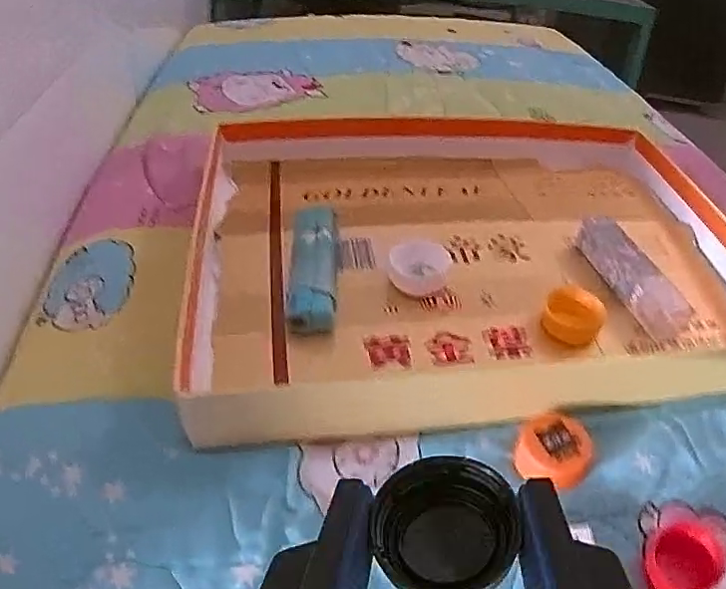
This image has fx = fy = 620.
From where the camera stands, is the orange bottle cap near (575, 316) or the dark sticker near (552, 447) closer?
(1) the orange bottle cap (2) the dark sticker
(2)
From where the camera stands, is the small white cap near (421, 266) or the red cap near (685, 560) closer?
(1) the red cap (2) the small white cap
(1)
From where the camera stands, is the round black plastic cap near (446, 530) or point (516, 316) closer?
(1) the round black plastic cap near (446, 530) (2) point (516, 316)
(1)
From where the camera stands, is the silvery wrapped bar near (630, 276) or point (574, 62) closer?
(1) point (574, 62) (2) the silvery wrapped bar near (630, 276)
(2)
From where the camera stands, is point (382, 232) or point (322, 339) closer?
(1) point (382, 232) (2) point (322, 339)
(2)
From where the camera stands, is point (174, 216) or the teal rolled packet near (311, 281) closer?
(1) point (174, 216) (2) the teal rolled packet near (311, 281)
(2)
